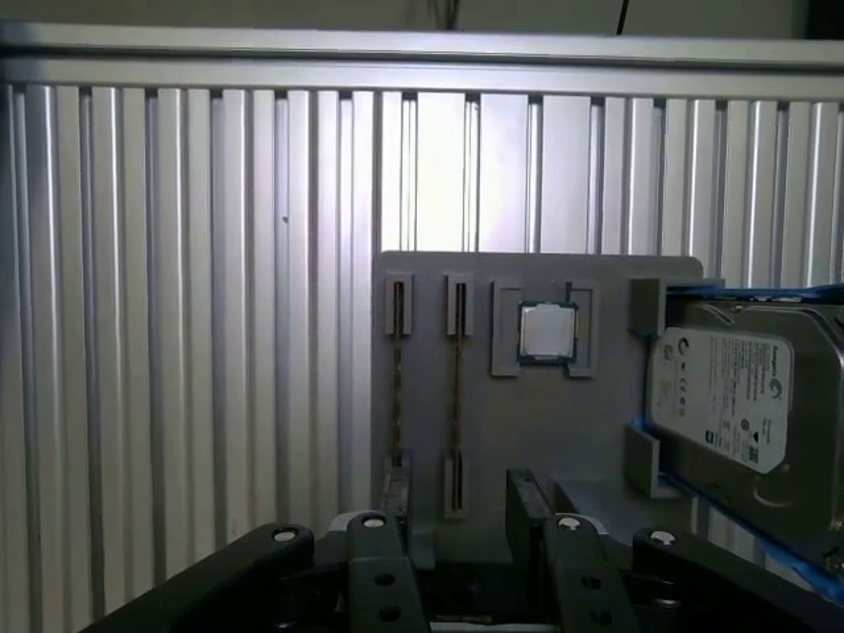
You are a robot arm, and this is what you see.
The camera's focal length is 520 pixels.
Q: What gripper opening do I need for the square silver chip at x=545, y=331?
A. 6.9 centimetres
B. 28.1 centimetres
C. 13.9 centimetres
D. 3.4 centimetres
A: D
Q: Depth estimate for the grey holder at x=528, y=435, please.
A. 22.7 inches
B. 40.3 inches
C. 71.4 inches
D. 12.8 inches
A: D
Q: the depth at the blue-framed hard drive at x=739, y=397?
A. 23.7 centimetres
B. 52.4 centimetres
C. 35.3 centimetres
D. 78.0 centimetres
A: A
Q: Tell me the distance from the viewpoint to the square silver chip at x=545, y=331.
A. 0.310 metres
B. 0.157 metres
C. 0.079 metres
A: A
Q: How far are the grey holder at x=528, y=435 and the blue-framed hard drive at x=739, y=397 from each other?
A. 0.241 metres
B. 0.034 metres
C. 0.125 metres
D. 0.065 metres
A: C
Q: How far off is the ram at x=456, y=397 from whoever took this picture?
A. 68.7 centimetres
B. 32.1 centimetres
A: B
